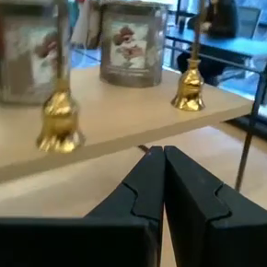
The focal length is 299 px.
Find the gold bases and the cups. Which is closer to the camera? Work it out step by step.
Gold bases: at (60, 122), depth ≈ 19.6 cm
Cups: at (133, 39), depth ≈ 32.0 cm
Comparison: 19.6 < 32.0
Closer: gold bases
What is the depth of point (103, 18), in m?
0.332
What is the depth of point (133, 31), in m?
0.317
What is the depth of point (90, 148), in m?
0.207
